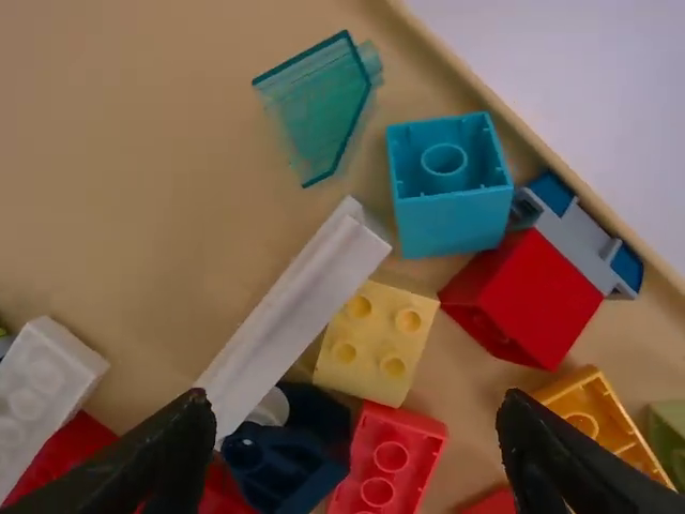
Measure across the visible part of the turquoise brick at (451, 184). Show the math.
Real size: about 4.2 cm
Endpoints: (442, 118), (461, 253)
Size in pixels = sqrt((461 - 442)^2 + (253 - 118)^2) = 136 px
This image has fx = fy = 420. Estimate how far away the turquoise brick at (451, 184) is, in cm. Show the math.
Depth = focal length * real size / size in pixels = 420 * 4.2 / 136 = 13.0 cm
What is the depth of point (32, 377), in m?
0.157
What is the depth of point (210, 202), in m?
0.151
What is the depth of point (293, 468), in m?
0.134
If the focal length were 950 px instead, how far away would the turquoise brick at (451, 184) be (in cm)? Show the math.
Depth = focal length * real size / size in pixels = 950 * 4.2 / 136 = 29.3 cm
